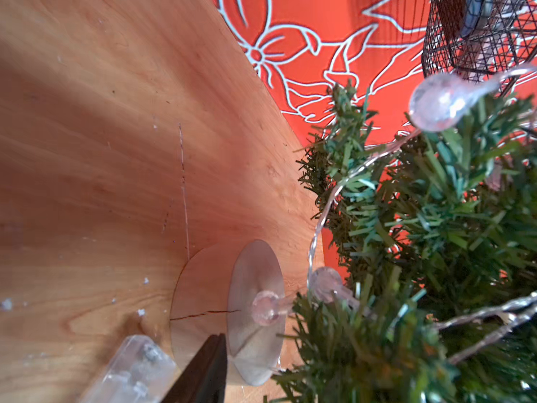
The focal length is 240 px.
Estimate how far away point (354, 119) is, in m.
0.105
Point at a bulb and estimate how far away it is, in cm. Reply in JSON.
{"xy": [443, 96], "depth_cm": 7.7}
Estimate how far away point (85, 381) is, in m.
0.120
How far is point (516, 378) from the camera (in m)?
0.094
